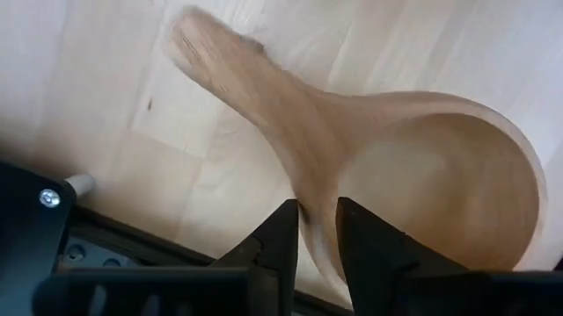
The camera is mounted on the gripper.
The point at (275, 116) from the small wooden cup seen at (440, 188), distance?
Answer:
9.8cm
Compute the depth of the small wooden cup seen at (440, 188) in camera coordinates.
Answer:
15.5cm
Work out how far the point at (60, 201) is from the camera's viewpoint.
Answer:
14.9cm
